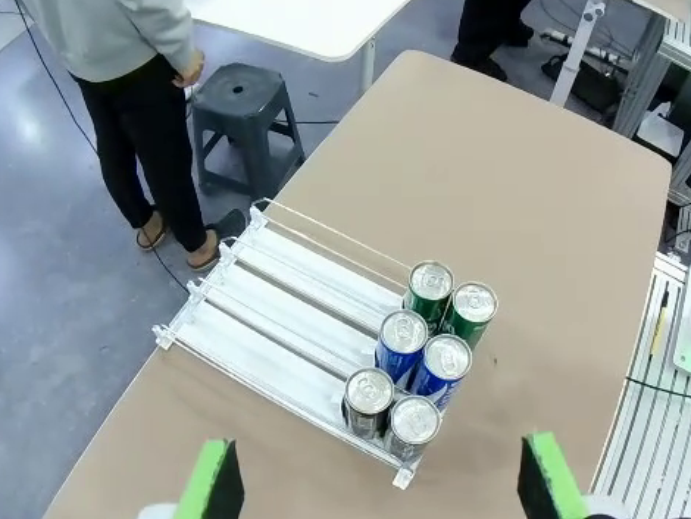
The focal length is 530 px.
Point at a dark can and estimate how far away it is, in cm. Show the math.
Pixel: (472, 308)
Endpoints: (451, 301), (488, 322)
Size in the image = √((488 - 451)² + (322 - 301)²) = 43 px
Physical size ≈ 4.7 cm
Distance from the camera = focal length · physical size / size in the image = 530 · 4.7 / 43 = 57.9 cm
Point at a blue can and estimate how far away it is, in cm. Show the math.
Pixel: (403, 333)
Endpoints: (378, 340), (421, 354)
Size in the image = √((421 - 378)² + (354 - 340)²) = 45 px
Physical size ≈ 4.8 cm
Distance from the camera = focal length · physical size / size in the image = 530 · 4.8 / 45 = 56.5 cm
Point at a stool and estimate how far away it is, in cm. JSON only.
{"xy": [240, 102], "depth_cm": 160.6}
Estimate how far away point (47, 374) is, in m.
1.518
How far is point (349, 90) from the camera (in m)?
2.302
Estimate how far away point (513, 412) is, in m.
0.670
